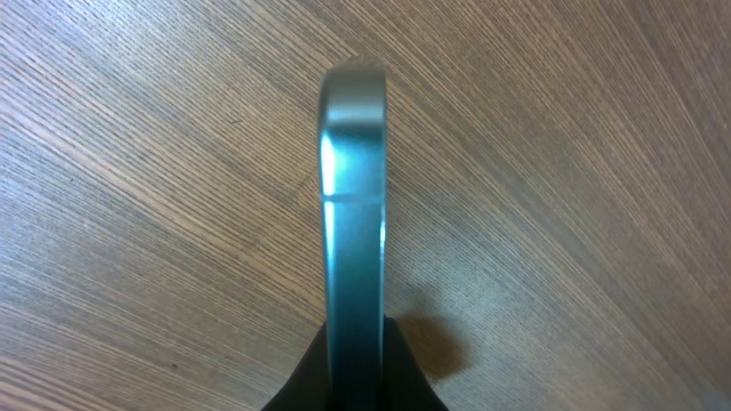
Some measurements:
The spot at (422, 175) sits 240 millimetres from the camera.
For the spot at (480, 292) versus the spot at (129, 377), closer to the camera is the spot at (129, 377).
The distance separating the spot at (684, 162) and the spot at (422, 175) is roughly 221 millimetres.
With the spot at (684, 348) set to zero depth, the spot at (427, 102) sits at -126 millimetres.
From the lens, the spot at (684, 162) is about 288 millimetres away.
